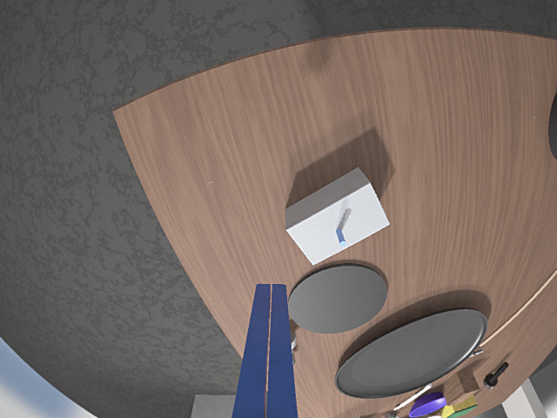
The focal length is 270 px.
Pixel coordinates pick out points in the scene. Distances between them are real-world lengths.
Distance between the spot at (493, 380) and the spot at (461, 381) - 161 mm
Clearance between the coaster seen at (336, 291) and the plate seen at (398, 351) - 24 mm
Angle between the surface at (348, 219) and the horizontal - 0 deg
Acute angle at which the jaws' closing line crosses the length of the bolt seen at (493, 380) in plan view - 84 deg
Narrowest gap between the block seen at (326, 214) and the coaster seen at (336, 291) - 30 mm
